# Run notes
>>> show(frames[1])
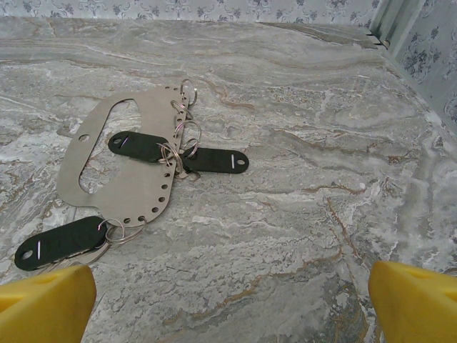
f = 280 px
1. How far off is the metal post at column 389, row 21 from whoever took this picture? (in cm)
41.5
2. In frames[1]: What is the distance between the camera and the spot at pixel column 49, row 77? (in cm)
26.6
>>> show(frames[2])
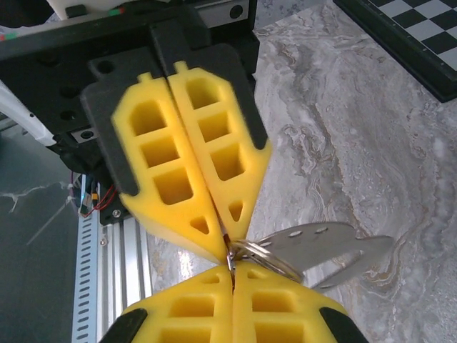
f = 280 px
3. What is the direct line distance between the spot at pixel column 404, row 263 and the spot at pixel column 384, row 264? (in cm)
2.2
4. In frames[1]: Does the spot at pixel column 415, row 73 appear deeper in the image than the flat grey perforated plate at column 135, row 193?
yes
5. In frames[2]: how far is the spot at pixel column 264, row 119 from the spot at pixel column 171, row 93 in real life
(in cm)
42.3
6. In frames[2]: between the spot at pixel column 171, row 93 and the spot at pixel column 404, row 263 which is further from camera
spot at pixel column 404, row 263
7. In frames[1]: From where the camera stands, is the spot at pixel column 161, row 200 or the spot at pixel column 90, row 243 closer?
spot at pixel column 90, row 243
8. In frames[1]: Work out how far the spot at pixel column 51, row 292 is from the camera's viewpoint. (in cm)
7.4
